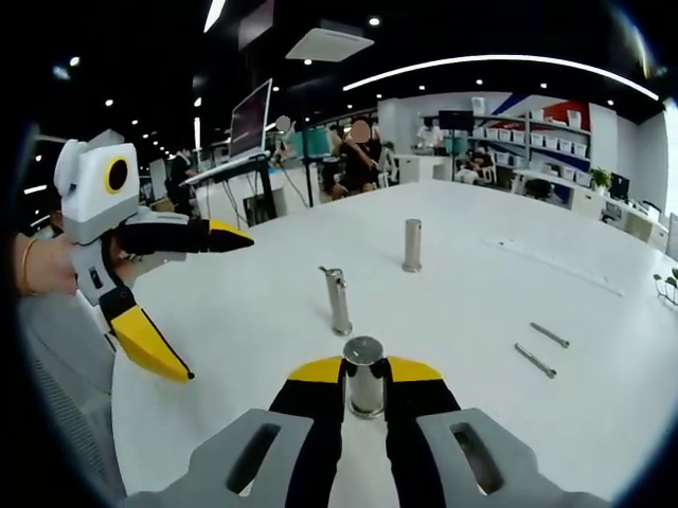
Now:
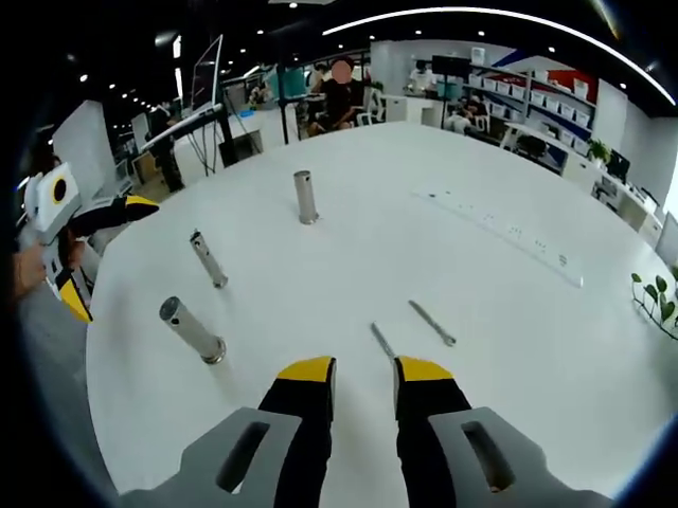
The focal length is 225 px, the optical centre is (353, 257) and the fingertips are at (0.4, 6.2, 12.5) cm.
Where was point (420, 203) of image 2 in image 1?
[494, 251]
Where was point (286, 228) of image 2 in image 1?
[393, 275]
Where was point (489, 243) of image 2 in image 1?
[555, 275]
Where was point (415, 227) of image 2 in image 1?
[502, 269]
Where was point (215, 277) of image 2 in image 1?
[340, 323]
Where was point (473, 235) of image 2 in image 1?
[542, 271]
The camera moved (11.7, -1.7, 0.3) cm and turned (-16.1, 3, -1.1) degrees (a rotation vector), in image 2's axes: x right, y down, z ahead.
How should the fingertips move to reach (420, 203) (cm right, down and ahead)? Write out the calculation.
Match in image 1: (494, 251)
Lens distortion: too large to triangulate
Depth ≈ 30.4 cm
Right of the camera ≈ 9.4 cm
Down from the camera ≈ -7.7 cm
Offset = (right, down, depth) - fingertips = (9.4, -7.7, 30.4) - (0.4, 6.2, 12.5) = (9.0, -13.9, 17.9) cm
Between the fingers? no
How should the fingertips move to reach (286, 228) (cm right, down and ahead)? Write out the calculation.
Match in image 1: (393, 275)
Lens distortion: small
With the camera's turn undone = (393, 275) rotated by (16.1, -3, 1.1) degrees = (382, 212)
Shift in x = 382 - 286 = 96 px
Pixels from centre = 382 - 353 = 29 px
Depth = (focal length * move right - pixels from centre * move ahead) / shift = (225 * 11.7 - 29 * 0.3) / 96 = (2632.5 - 8.7) / 96 = 2623.8 / 96 = 27.3 cm
Right of the camera ≈ -8.5 cm
Down from the camera ≈ -3.8 cm
Offset = (right, down, depth) - fingertips = (-8.5, -3.8, 27.3) - (0.4, 6.2, 12.5) = (-8.9, -10.0, 14.8) cm
Between the fingers? no
